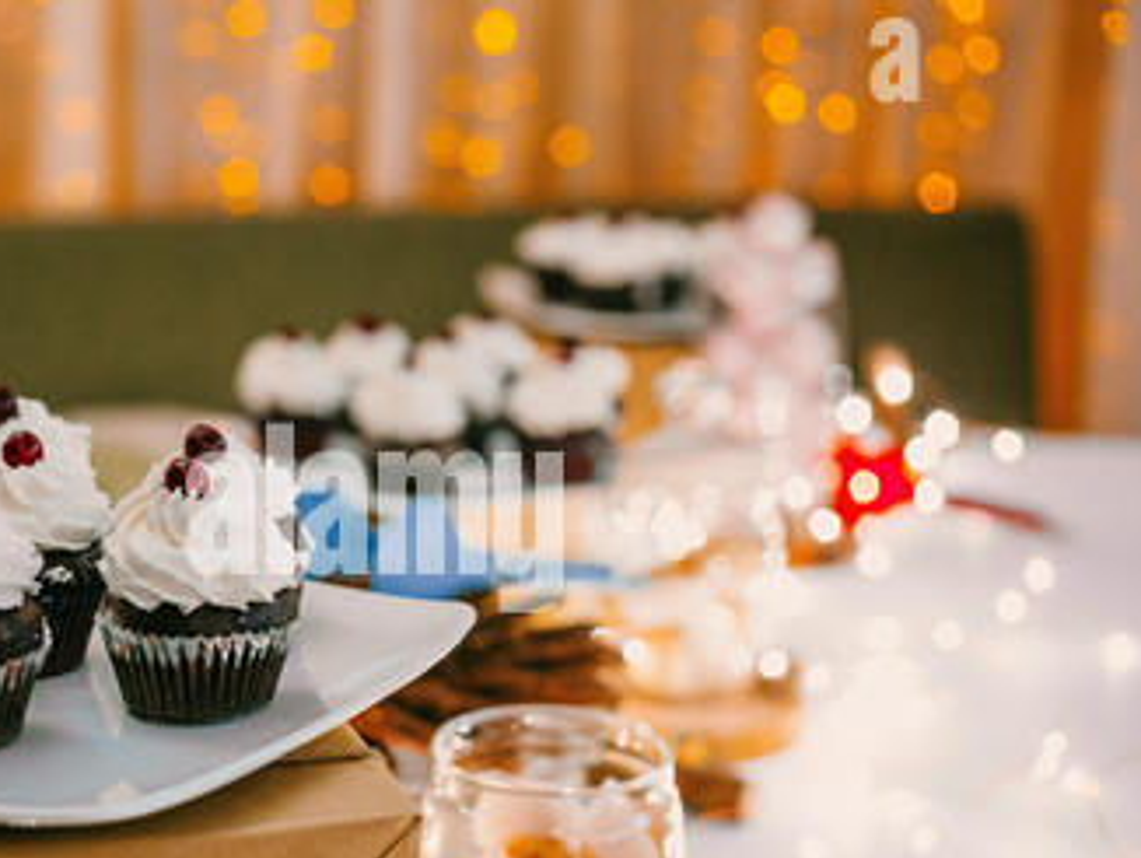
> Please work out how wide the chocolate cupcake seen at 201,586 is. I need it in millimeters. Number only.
67
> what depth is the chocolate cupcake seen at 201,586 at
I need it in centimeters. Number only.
86.0
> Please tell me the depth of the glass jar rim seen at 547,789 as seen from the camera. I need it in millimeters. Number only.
819
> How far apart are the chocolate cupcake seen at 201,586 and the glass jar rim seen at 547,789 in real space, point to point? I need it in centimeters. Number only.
14.1
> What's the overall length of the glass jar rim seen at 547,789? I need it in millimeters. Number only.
84
